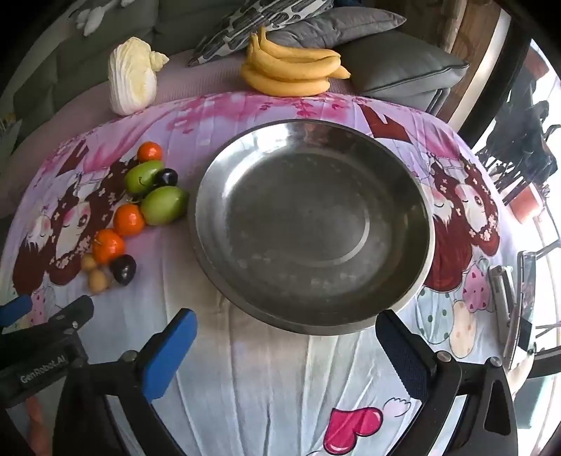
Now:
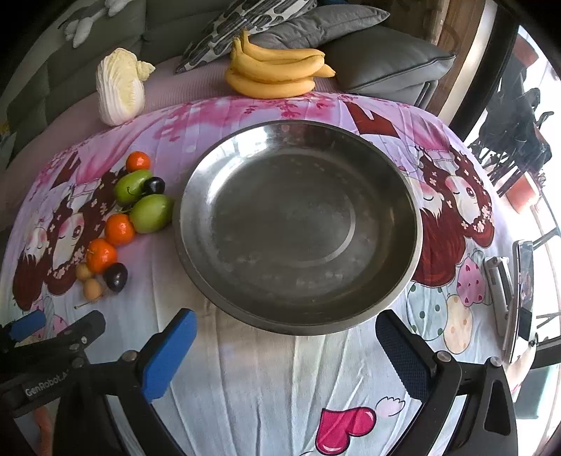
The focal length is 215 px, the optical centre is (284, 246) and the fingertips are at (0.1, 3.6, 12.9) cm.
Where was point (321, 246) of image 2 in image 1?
[336, 247]
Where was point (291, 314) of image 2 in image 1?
[306, 313]
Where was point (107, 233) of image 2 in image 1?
[116, 223]
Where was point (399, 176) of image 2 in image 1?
[413, 181]
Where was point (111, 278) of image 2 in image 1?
[118, 270]
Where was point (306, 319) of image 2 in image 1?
[320, 319]
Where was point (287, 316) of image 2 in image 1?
[301, 315]
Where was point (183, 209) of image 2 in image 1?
[198, 202]
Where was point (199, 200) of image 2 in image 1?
[214, 195]
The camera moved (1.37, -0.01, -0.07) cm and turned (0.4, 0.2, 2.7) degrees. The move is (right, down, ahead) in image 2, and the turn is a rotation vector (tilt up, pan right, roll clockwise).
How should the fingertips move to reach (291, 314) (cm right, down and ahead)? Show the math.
In image 1: (306, 313)
Lens distortion: too large to triangulate
Depth by eye ≈ 16.1 cm
Right of the camera = (x - centre x) * depth / focal length = (291 - 284) * 16.1 / 215 = 0.5 cm
Down from the camera = (y - centre y) * depth / focal length = (314 - 246) * 16.1 / 215 = 5.1 cm
Offset = (right, down, depth) - fingertips = (0.5, 5.1, 16.1) - (0.1, 3.6, 12.9) = (0.4, 1.5, 3.2) cm
Between the fingers? no
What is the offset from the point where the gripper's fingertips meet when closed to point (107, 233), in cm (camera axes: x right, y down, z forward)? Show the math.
In image 1: (116, 223)
Lens distortion: too large to triangulate
Depth by eye ≈ 17.0 cm
Right of the camera ≈ -18.6 cm
Down from the camera ≈ -1.4 cm
Offset = (right, down, depth) - fingertips = (-18.6, -1.4, 17.0) - (0.1, 3.6, 12.9) = (-18.7, -5.0, 4.1) cm
Between the fingers? no
